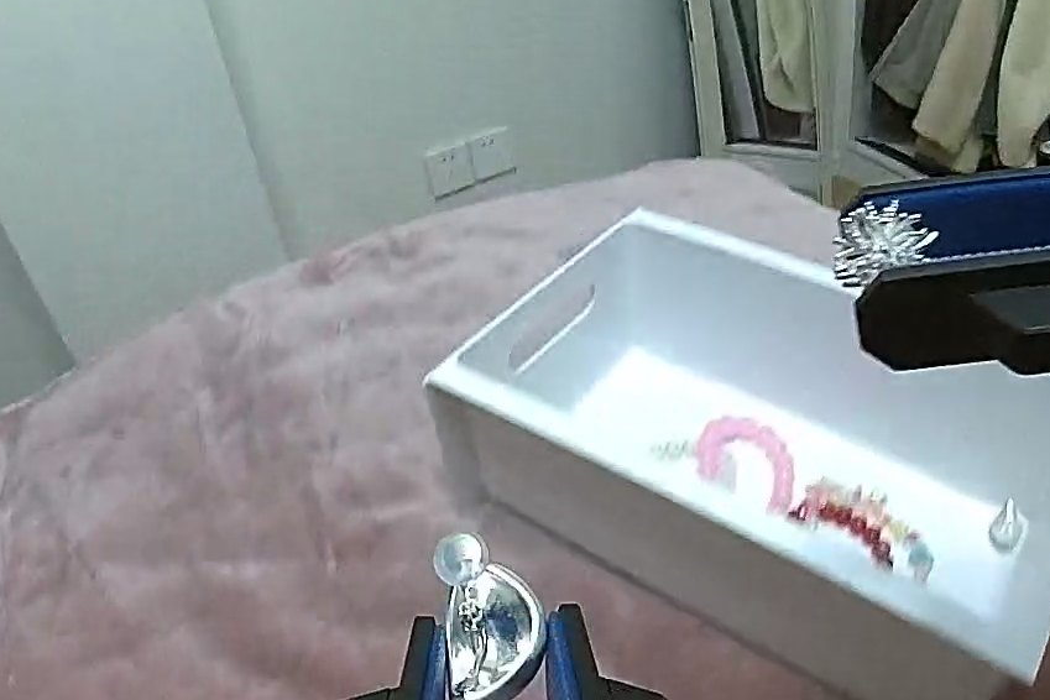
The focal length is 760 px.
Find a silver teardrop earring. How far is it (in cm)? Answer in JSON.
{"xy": [491, 644], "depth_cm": 11.6}
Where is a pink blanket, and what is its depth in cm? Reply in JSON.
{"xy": [43, 583], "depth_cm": 41.8}
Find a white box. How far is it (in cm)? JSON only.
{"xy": [736, 385], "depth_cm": 44.8}
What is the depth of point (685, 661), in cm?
33.6
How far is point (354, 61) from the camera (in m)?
1.102
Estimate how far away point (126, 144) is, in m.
0.908
